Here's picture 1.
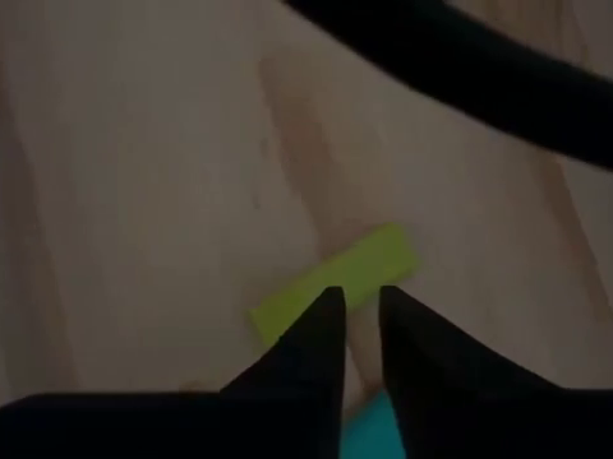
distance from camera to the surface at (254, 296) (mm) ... 187
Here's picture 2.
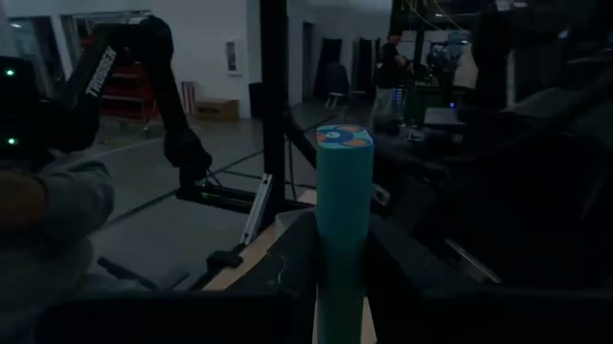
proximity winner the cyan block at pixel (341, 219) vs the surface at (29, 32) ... cyan block at pixel (341, 219)
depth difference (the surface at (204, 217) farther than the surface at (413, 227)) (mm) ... 604
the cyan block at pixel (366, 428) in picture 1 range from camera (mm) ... 177
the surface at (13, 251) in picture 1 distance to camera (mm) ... 180
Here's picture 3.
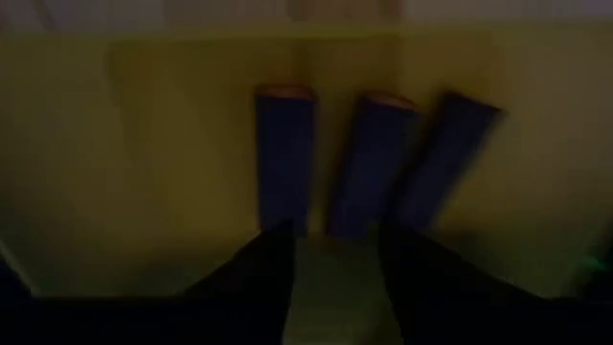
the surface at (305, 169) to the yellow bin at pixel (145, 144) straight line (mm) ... 79
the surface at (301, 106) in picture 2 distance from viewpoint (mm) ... 5953
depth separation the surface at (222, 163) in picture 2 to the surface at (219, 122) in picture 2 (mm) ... 1948
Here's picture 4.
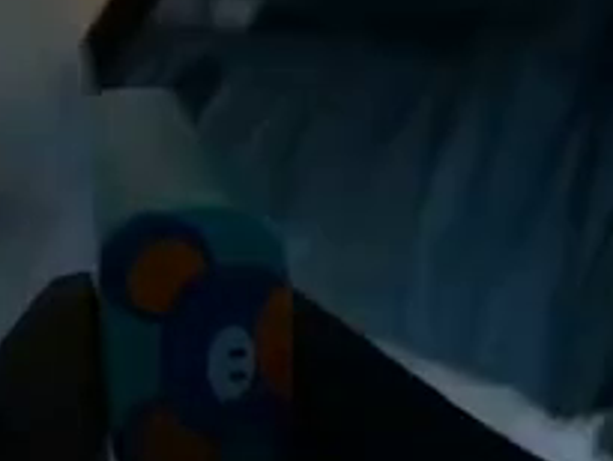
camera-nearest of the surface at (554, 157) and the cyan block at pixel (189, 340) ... cyan block at pixel (189, 340)
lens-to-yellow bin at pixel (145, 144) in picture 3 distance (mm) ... 147
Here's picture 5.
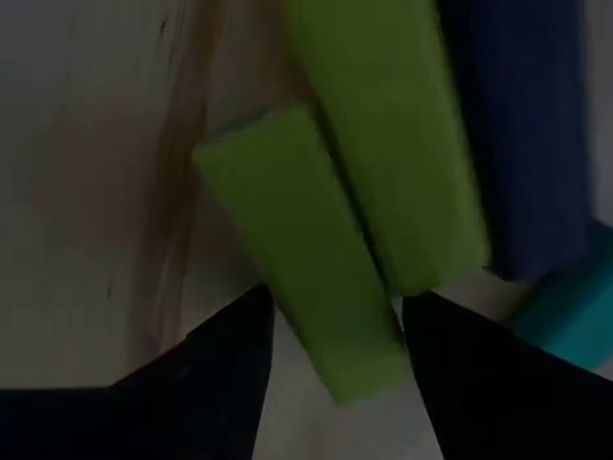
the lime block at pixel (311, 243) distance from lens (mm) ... 87
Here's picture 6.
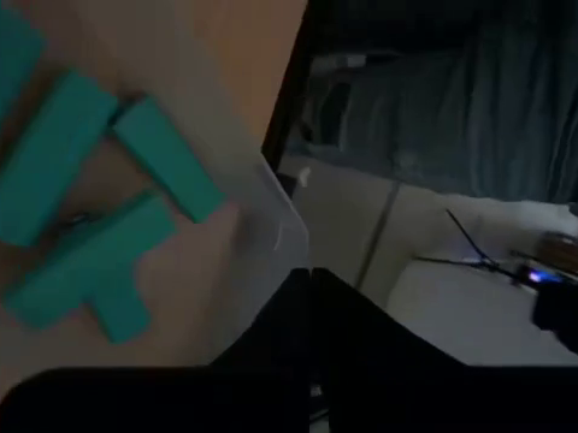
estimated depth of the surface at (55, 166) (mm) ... 159
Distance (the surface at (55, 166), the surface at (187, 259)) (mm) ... 99
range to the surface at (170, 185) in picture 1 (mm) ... 191
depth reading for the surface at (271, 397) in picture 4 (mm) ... 85
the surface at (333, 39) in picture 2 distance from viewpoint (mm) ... 5861
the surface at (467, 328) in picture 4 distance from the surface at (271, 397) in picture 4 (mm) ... 438
